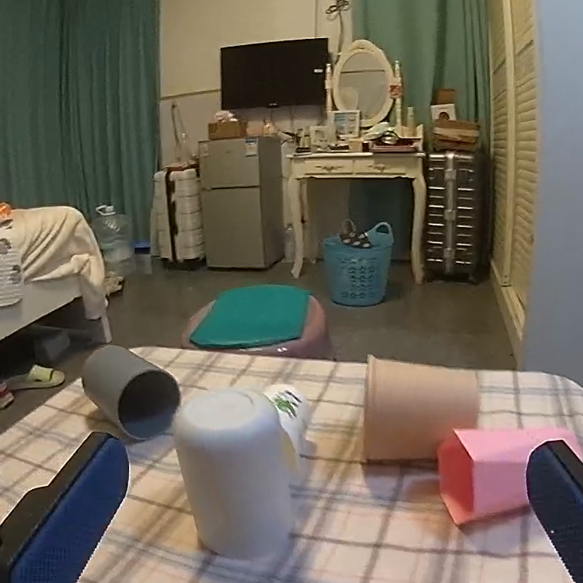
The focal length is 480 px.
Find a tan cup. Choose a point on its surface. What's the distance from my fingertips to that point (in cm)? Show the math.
Where the fingertips would meet: at (333, 433), depth ~ 12.9 cm
Tan cup: at (414, 403), depth ~ 34.8 cm
Forward = object depth - fingertip depth = 34.8 - 12.9 = 21.9 cm
Right of the fingertips ~ 6.2 cm
Down from the fingertips ~ 4.0 cm
Distance = sqrt(forward**2 + right**2 + down**2) = sqrt(21.9**2 + 6.2**2 + 4.0**2) = 23.1 cm
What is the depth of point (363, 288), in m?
2.221
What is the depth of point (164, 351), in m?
0.607
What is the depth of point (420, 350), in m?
1.800
